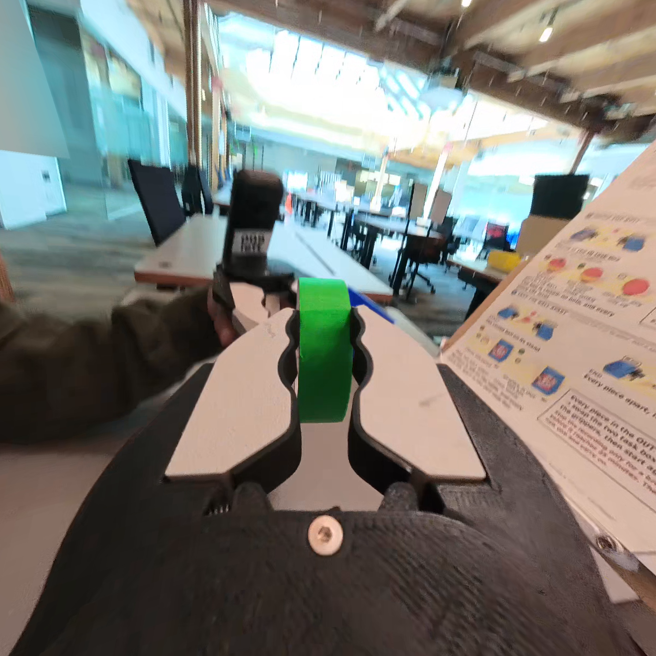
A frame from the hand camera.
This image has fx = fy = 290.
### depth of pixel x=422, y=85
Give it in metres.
4.941 metres.

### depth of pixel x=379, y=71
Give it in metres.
5.050 metres.

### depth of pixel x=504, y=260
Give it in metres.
2.131 metres.

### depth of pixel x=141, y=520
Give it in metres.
0.055 metres.

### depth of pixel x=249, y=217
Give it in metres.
0.274 metres.

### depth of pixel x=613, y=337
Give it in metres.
0.299 metres.

